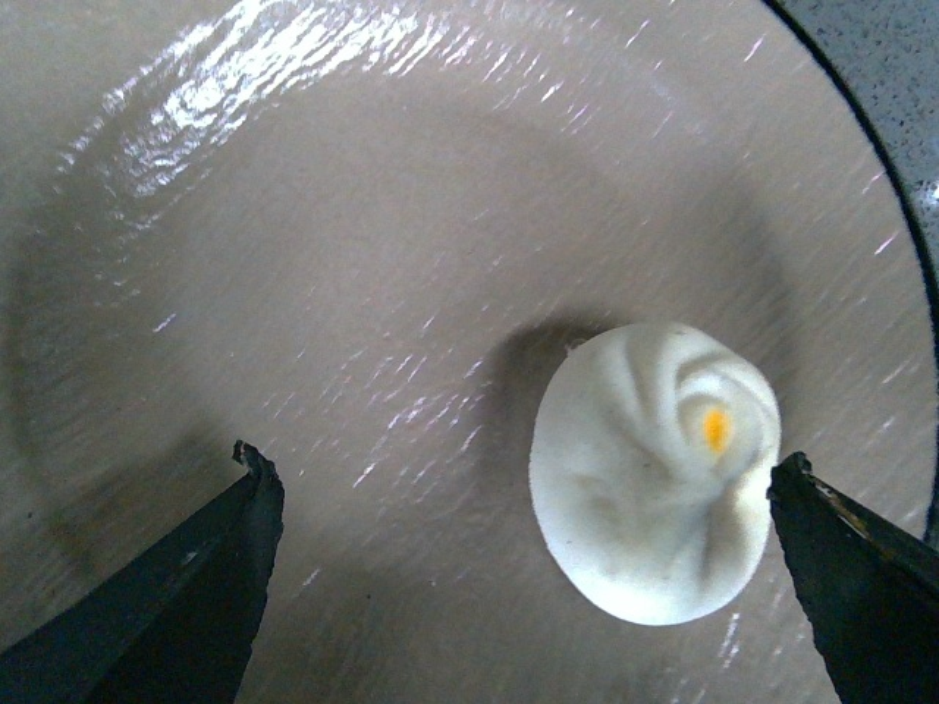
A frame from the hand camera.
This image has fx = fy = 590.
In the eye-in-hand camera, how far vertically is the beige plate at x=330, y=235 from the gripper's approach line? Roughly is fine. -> That's 29 millimeters up, gripper frame.
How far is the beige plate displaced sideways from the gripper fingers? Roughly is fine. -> Roughly 38 millimeters left.
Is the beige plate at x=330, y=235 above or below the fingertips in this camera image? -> The beige plate at x=330, y=235 appears above the fingertips in the camera image.
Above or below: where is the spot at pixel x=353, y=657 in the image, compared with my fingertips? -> The spot at pixel x=353, y=657 appears below the fingertips in the image.
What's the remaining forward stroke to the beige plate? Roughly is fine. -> Around 38 millimeters to go.
